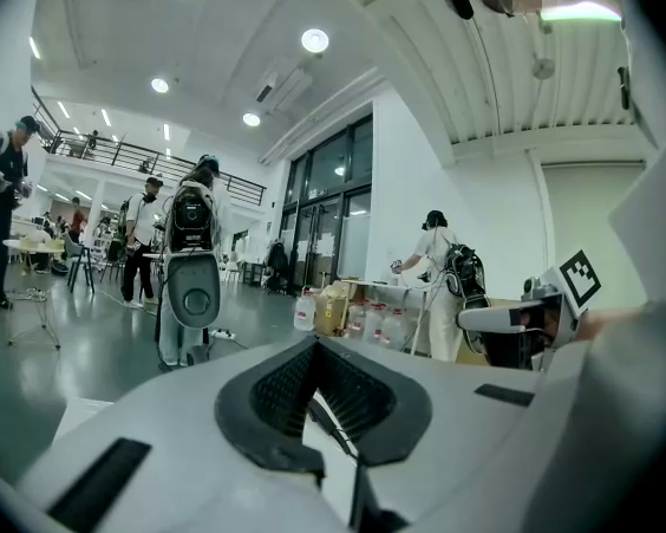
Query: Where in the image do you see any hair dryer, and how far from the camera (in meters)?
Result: not found
Query: distance from the spot at pixel (328, 160) to the spot at pixel (288, 316)? I need it in meters. Just the number.
Result: 4.37
Query: I want to know how far the spot at pixel (456, 118) is from the camera. I need it in meters. Just the number.
Result: 1.47
Query: In this picture, how far from the camera is the stand at (188, 294)? I need it in meters. Just the number.
Result: 0.88
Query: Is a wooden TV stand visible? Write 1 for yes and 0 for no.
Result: 0
